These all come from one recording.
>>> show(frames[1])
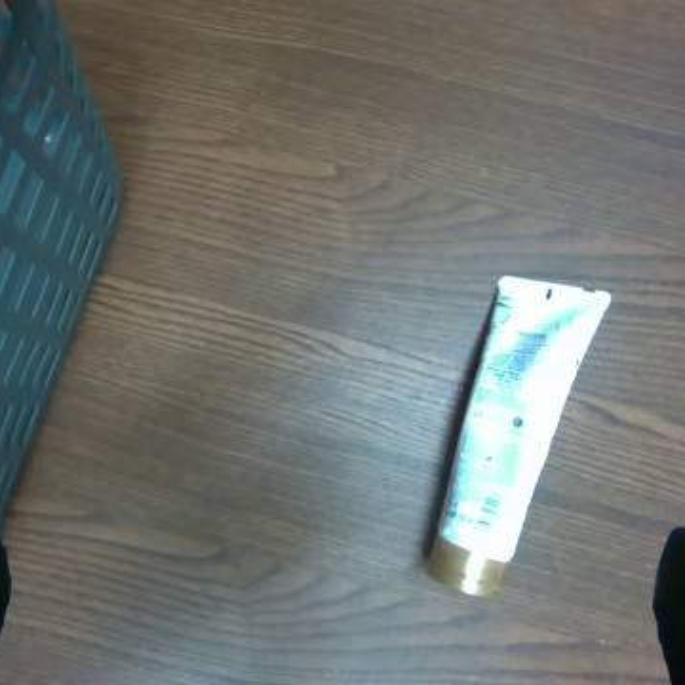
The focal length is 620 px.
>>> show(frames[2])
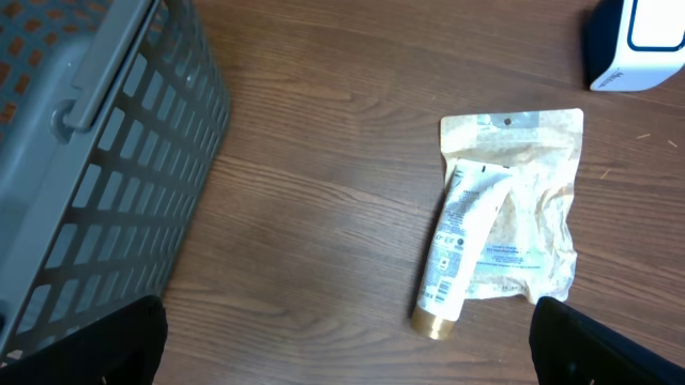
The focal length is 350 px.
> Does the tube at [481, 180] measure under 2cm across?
nope
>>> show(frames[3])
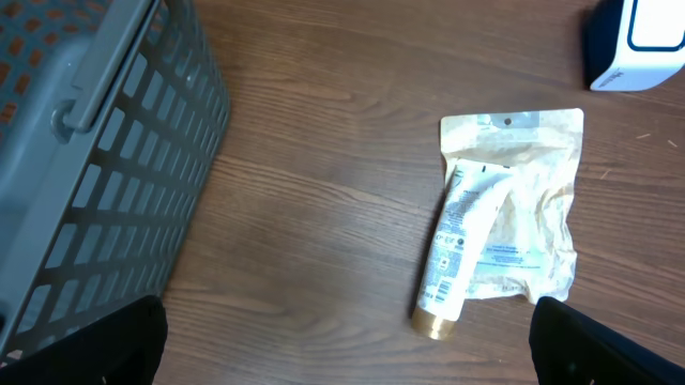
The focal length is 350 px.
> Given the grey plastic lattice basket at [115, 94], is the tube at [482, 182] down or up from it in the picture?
down
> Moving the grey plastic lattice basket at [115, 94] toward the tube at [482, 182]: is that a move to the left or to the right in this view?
right
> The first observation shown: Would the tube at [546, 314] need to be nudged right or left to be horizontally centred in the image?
left
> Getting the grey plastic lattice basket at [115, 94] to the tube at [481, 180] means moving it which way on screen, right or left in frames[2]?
right
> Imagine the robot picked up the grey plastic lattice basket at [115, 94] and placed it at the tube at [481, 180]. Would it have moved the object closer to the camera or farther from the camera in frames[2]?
farther
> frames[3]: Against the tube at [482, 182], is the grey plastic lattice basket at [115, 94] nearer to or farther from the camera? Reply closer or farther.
closer
